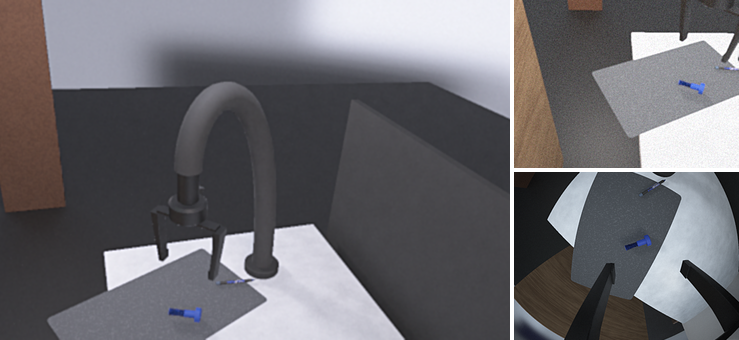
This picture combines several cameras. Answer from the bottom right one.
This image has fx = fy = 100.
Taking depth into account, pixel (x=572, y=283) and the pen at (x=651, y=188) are 674 mm apart.
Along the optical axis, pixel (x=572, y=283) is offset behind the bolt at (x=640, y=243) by 313 mm.
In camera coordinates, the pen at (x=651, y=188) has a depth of 199 mm.
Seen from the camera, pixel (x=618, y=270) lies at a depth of 305 mm.
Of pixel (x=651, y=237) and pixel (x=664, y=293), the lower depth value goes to pixel (x=651, y=237).
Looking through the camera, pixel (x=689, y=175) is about 177 mm away.
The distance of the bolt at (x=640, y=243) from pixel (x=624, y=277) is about 131 mm.
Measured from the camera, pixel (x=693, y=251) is 281 mm away.
